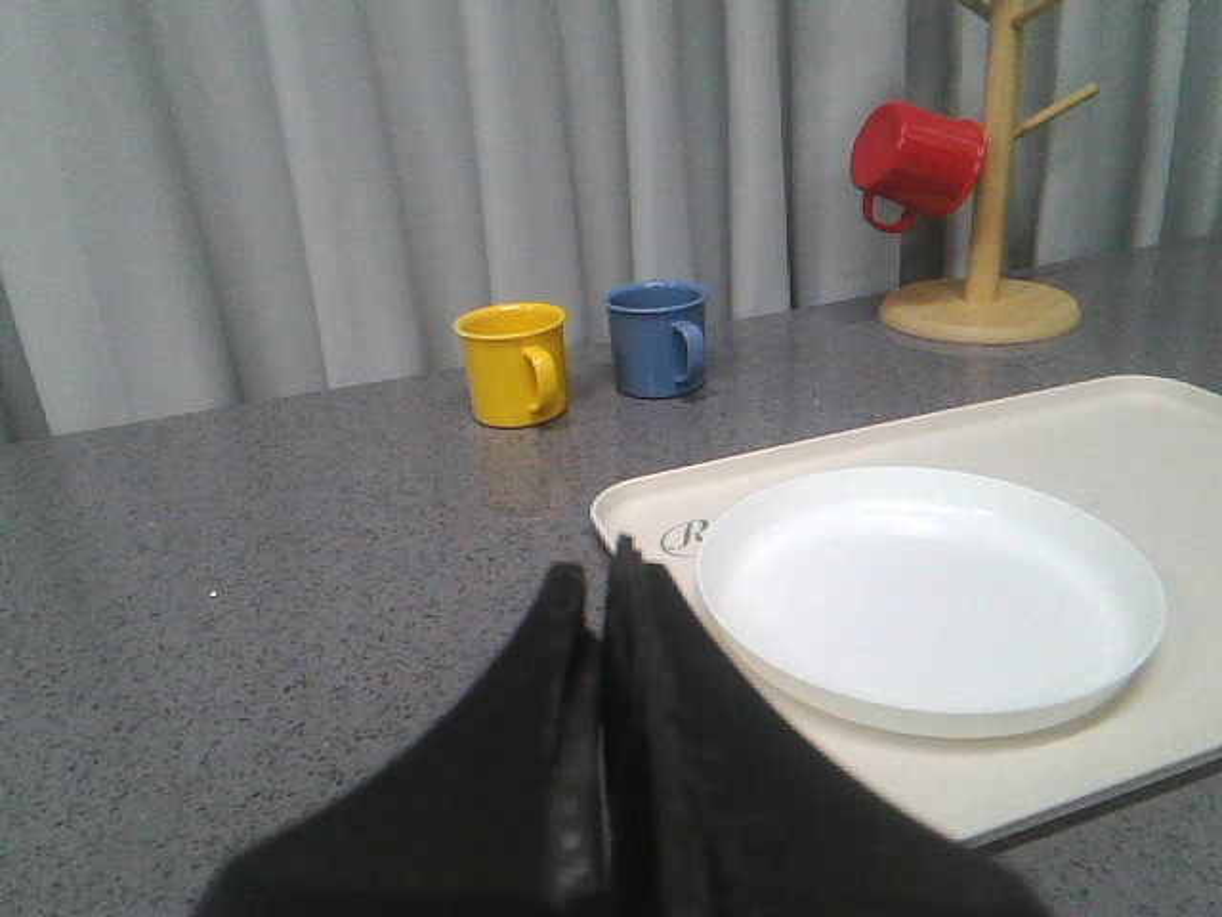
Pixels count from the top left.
1. depth from camera for the red mug seen at <919, 157>
Measure in centimetres.
67
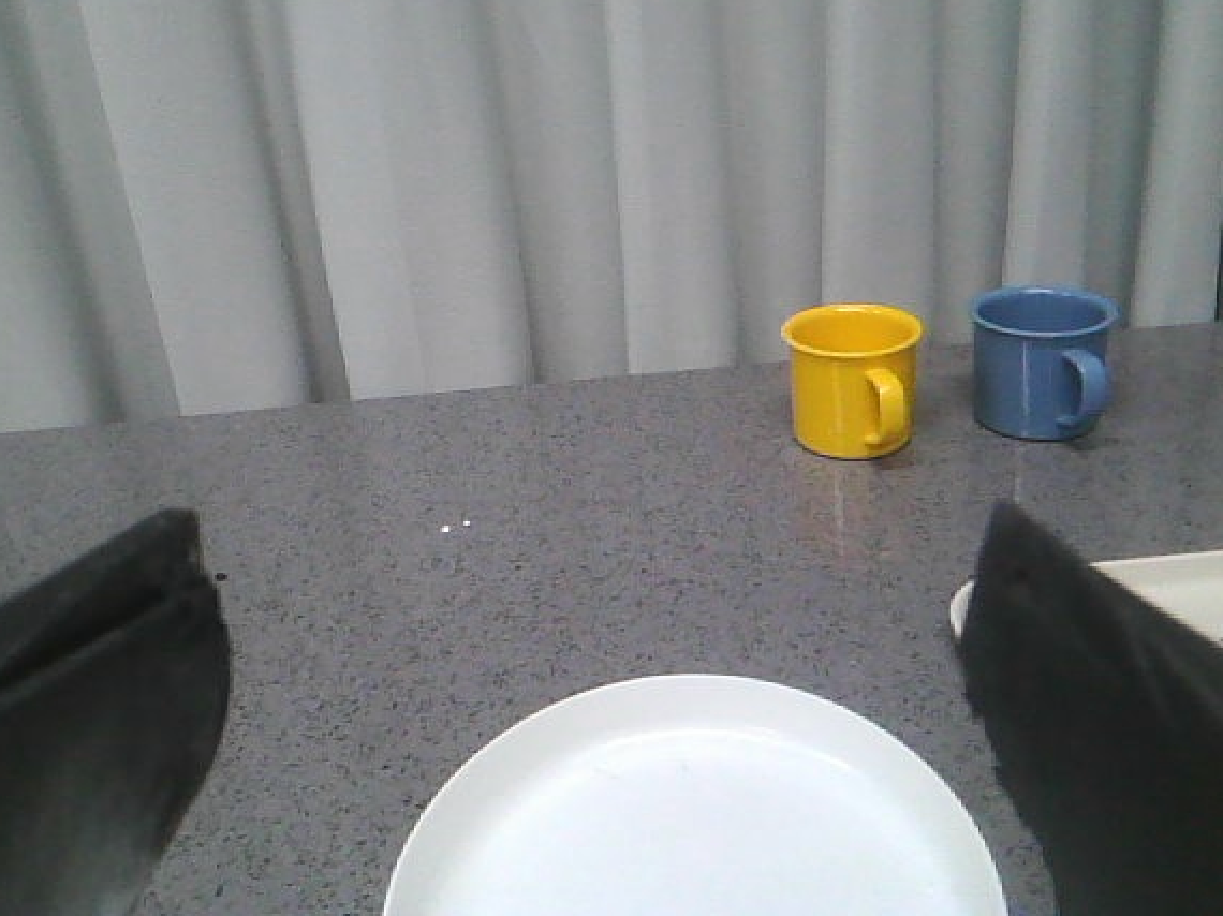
2. depth from camera for the plate seen at <681, 796>
Measure in centimetres.
38
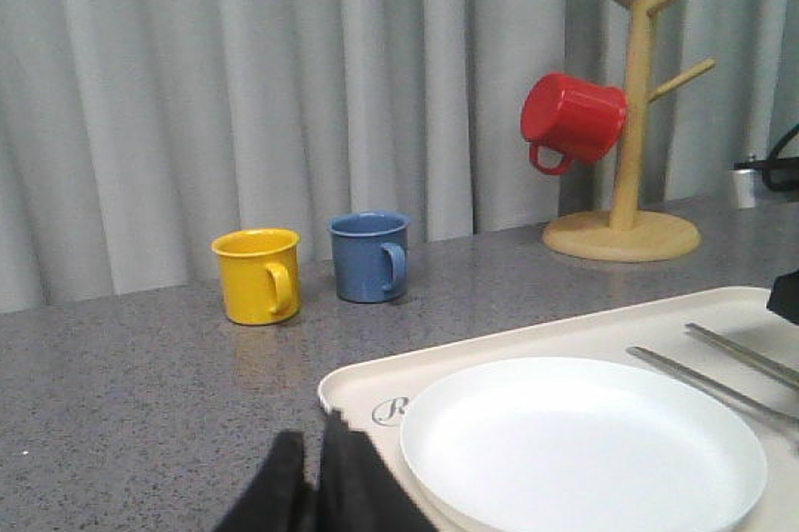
3. depth from camera for the blue mug seen at <369, 239>
Measure in centimetres.
63
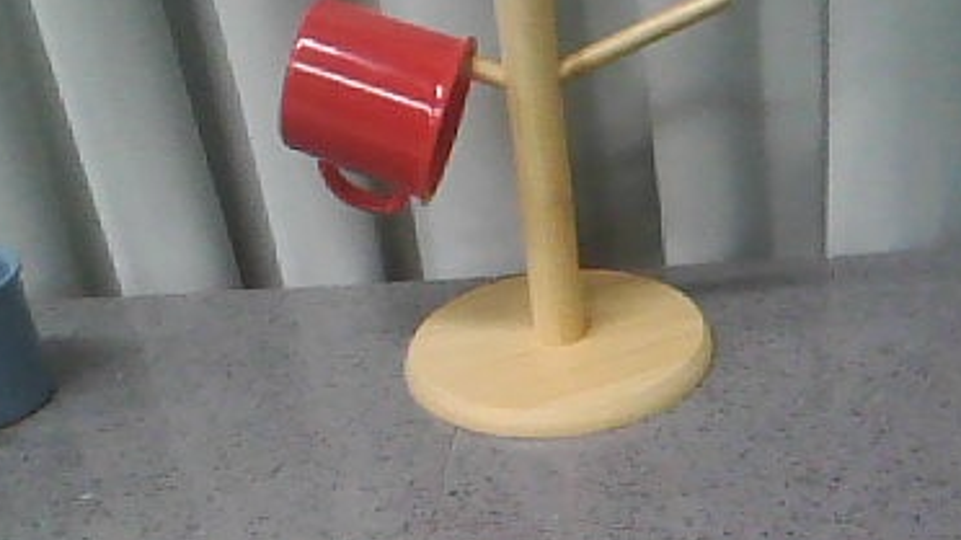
4. depth from camera for the red mug
Measure in centimetres.
51
